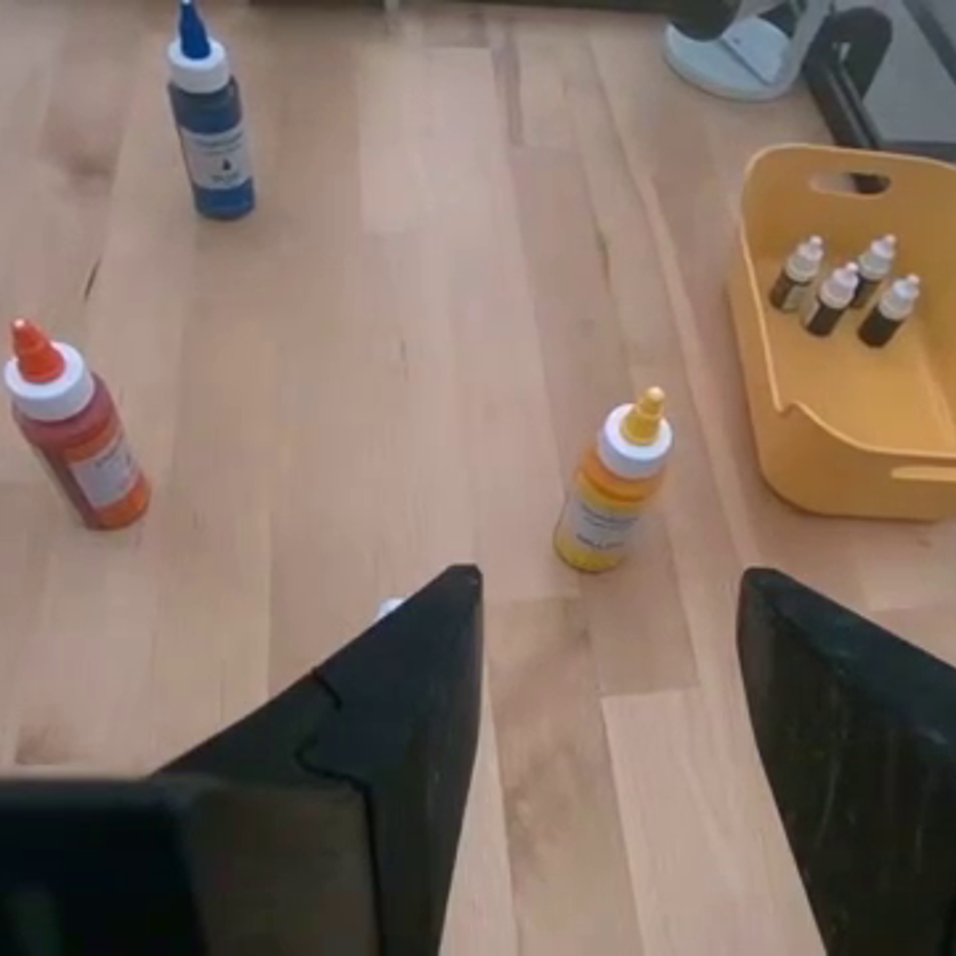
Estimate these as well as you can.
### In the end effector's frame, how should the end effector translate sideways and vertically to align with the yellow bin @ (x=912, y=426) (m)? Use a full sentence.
In the end effector's frame, pointing the fingers straight at the yellow bin @ (x=912, y=426) calls for a shift of 0.201 m right and 0.089 m down.

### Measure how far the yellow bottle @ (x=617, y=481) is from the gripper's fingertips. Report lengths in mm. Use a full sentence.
The Euclidean distance from the gripper fingertips to the yellow bottle @ (x=617, y=481) is 235 mm.

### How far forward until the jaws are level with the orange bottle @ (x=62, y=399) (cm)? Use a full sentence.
For the fingertips to be even with the orange bottle @ (x=62, y=399), the arm must advance 20.7 cm.

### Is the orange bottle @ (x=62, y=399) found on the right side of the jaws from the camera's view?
no

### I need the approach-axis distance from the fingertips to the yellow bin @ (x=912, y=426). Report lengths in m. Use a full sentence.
Along where the gripper points, the separation between its tips and the yellow bin @ (x=912, y=426) is 0.361 m.

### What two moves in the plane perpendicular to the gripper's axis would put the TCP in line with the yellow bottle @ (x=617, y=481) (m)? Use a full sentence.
To center the yellow bottle @ (x=617, y=481) on the tool axis, the gripper moves 0.024 m right and 0.069 m down.

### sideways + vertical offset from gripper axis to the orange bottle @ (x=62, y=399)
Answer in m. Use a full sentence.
To line the gripper up with the orange bottle @ (x=62, y=399) in its own frame, it should move 0.182 m left and 0.030 m down.

